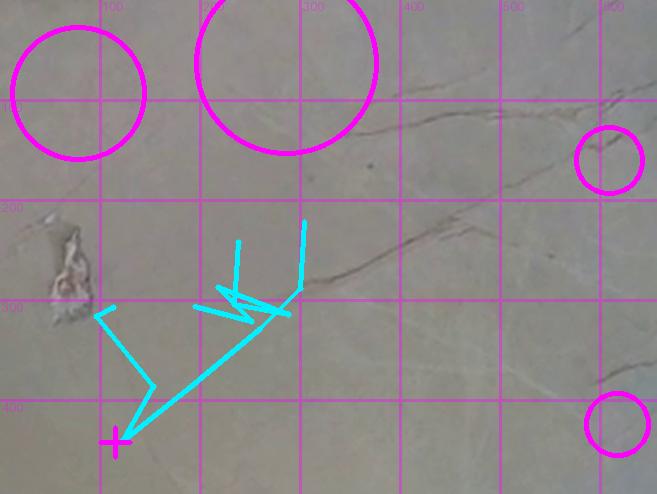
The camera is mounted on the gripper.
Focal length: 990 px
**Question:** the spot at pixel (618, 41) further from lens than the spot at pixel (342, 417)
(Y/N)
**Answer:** Y

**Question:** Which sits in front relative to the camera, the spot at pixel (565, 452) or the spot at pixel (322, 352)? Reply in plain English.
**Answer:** In the depth comparison of the spot at pixel (565, 452) and the spot at pixel (322, 352), the closer one is the spot at pixel (322, 352).

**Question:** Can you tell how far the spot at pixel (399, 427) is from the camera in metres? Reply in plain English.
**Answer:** Looking through the camera, the spot at pixel (399, 427) is about 0.142 meters away.

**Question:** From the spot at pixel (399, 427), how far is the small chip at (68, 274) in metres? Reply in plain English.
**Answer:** distance from the spot at pixel (399, 427) to the small chip at (68, 274) is roughly 0.052 meters

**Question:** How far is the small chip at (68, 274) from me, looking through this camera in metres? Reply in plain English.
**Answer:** The image puts the small chip at (68, 274) at a depth of 0.117 meters.

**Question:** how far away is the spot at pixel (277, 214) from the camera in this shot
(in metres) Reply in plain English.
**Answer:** The spot at pixel (277, 214) is at a depth of 0.132 meters.

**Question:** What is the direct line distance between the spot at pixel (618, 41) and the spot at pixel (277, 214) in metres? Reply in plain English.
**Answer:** The Euclidean distance from the spot at pixel (618, 41) to the spot at pixel (277, 214) measures 0.065 meters.

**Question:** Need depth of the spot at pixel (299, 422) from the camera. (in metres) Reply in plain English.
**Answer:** The spot at pixel (299, 422) appears at a camera distance of 0.134 meters.

